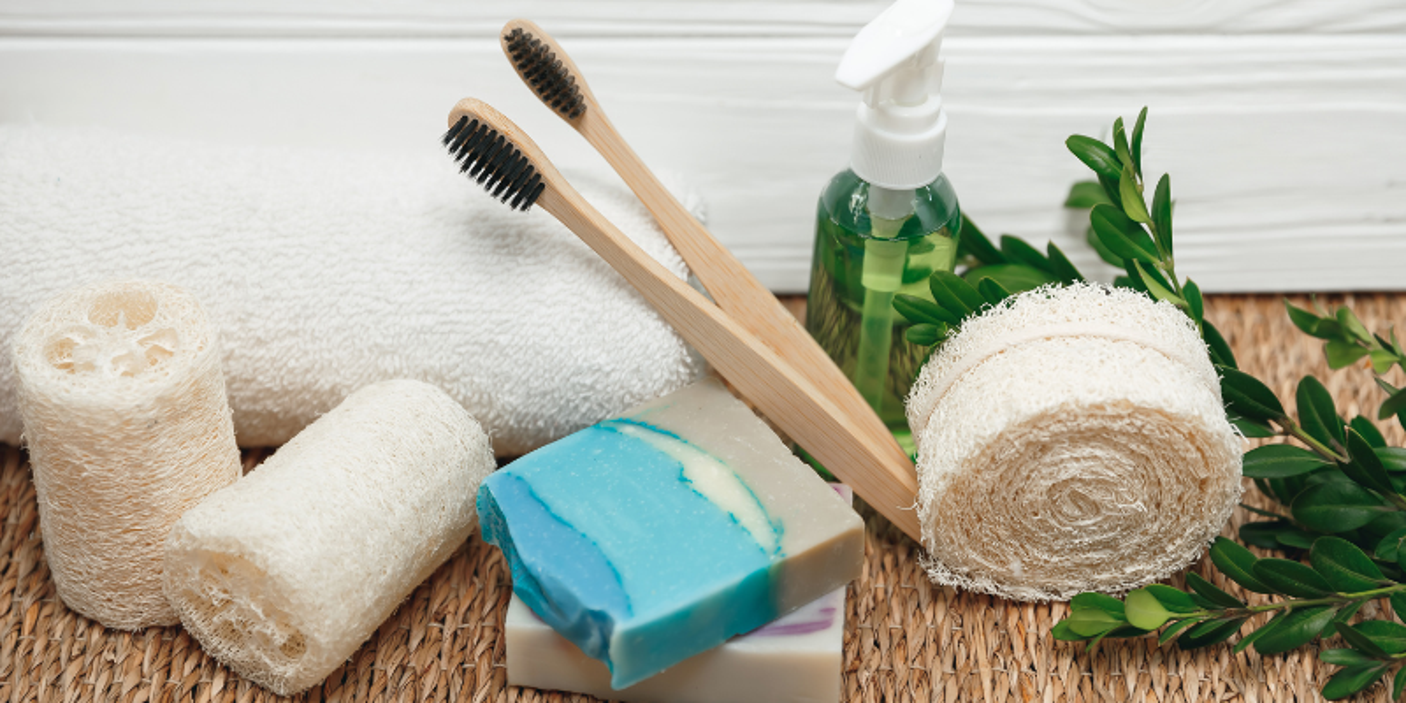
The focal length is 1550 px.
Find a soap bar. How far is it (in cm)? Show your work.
Pixel: (668, 531)
Edge pixels: (485, 538), (862, 524)
Apparent size = √((862 - 485)² + (538 - 524)²) = 377 px
True size ≈ 10.3 cm
Depth = focal length · true size / apparent size = 1550 · 10.3 / 377 = 42.3 cm
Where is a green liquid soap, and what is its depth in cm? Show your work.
Pixel: (872, 276)
Edge pixels: (883, 188), (900, 445)
Apparent size = √((900 - 883)² + (445 - 188)²) = 258 px
True size ≈ 8.0 cm
Depth = focal length · true size / apparent size = 1550 · 8.0 / 258 = 48.1 cm
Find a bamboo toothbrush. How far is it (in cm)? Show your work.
Pixel: (686, 310)
Edge pixels: (450, 113), (918, 528)
Apparent size = √((918 - 450)² + (528 - 113)²) = 625 px
True size ≈ 18.6 cm
Depth = focal length · true size / apparent size = 1550 · 18.6 / 625 = 46.1 cm
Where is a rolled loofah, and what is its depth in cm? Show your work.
Pixel: (122, 440)
Edge pixels: (115, 626), (125, 282)
Apparent size = √((125 - 115)² + (626 - 282)²) = 344 px
True size ≈ 9.3 cm
Depth = focal length · true size / apparent size = 1550 · 9.3 / 344 = 41.9 cm
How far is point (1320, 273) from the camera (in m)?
0.59
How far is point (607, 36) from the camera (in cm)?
52.6
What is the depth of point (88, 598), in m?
0.45
